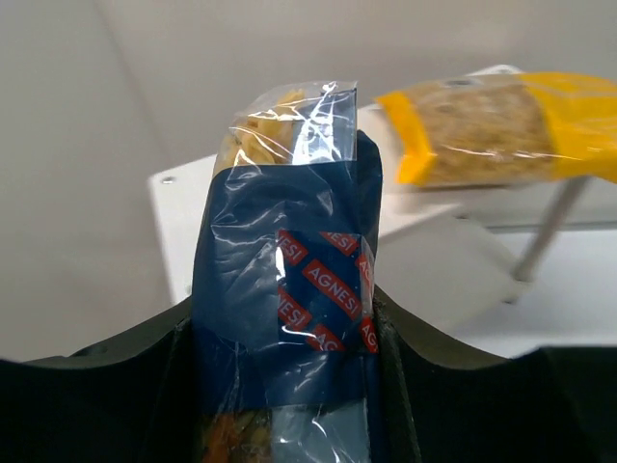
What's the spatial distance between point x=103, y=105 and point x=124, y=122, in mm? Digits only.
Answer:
47
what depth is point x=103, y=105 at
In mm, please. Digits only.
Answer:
497
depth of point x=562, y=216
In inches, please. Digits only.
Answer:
19.6
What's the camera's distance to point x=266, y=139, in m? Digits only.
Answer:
0.107
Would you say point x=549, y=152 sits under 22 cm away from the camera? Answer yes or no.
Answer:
No
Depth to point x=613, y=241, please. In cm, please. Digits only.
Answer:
73.5
